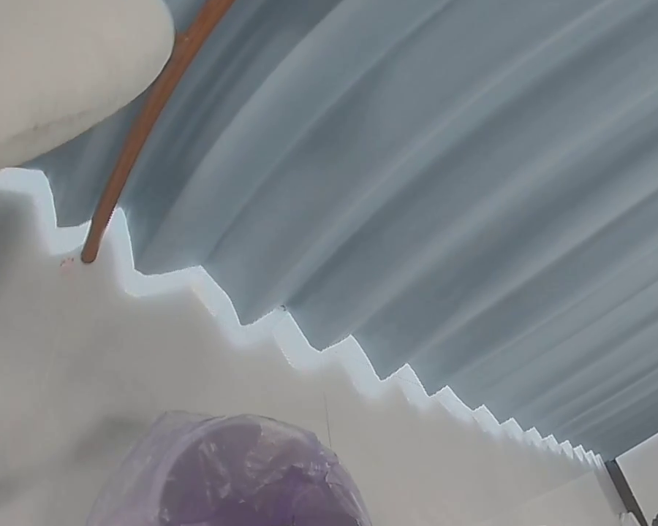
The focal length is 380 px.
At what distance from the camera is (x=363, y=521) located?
0.342 m

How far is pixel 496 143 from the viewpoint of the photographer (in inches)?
23.56

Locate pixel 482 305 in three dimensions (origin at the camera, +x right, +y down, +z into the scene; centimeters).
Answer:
(32.7, 8.7, 76.4)

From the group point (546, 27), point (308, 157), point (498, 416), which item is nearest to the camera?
point (546, 27)

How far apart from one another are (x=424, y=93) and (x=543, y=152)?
222 mm

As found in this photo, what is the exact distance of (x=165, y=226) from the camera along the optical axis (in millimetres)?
622

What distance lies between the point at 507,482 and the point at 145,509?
1.142 m

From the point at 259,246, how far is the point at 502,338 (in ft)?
2.082

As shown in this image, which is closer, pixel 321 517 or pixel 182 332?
pixel 321 517

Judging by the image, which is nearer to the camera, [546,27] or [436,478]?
[546,27]

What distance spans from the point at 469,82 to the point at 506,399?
3.337 feet

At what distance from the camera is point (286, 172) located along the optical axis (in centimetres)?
65.9

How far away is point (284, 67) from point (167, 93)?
0.486 ft

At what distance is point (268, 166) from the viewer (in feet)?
2.141

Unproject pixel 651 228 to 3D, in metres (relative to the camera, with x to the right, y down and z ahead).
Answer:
(0.727, -0.117, 0.669)

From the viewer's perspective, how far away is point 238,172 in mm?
622

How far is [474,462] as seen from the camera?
3.131 feet

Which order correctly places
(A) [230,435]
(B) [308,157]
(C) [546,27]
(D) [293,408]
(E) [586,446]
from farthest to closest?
1. (E) [586,446]
2. (D) [293,408]
3. (B) [308,157]
4. (C) [546,27]
5. (A) [230,435]

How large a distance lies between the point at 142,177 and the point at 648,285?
1.194 metres

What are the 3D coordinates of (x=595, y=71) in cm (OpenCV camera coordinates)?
(40.6, -34.7, 50.1)

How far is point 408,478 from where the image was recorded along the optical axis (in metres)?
0.759

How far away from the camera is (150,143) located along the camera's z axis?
2.133 feet

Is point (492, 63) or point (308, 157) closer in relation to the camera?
point (492, 63)
